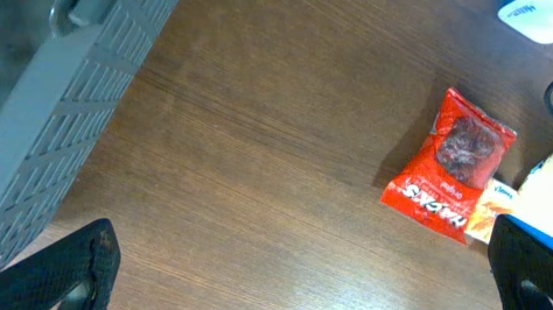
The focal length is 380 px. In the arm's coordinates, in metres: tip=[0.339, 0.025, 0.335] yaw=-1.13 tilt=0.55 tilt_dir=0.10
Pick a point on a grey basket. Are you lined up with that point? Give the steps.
Grey basket: pixel (6, 175)
Spot straight below the gripper: (244, 151)
Offset right in the picture ≈ -0.104 m
Offset up in the picture ≈ 0.007 m (as if seen from straight overhead; perspective puts the point's pixel below the landing spot)
Picture right, in the arm's axes = (cos(yaw), sin(yaw)) = (cos(-1.13), sin(-1.13)) = (0.427, -0.904)
Picture up, in the arm's axes = (-sin(yaw), cos(yaw)) = (0.904, 0.427)
Move = offset right · picture right + offset up · picture up = -0.104 · (0.427, -0.904) + 0.007 · (0.904, 0.427) = (-0.038, 0.097) m
Goal = tip + move = (0.339, 0.025) + (-0.038, 0.097) = (0.301, 0.122) m
Distance to move = √((-0.038)² + 0.097²) = 0.104 m
Lined up (within 0.02 m)? 0.104 ≥ 0.02, so no
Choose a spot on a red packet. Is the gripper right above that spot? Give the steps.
Red packet: pixel (434, 192)
Spot straight below the gripper: (244, 151)
Offset right in the picture ≈ 0.222 m
Offset up in the picture ≈ -0.046 m
Picture right, in the arm's axes = (cos(yaw), sin(yaw)) = (cos(-1.13), sin(-1.13)) = (0.427, -0.904)
Picture up, in the arm's axes = (-sin(yaw), cos(yaw)) = (0.904, 0.427)
Move = offset right · picture right + offset up · picture up = 0.222 · (0.427, -0.904) + (-0.046) · (0.904, 0.427) = (0.053, -0.220) m
Goal = tip + move = (0.339, 0.025) + (0.053, -0.220) = (0.392, -0.195) m
Distance to move = √(0.053² + (-0.220)²) = 0.226 m
Lined up (within 0.02 m)? 0.226 ≥ 0.02, so no
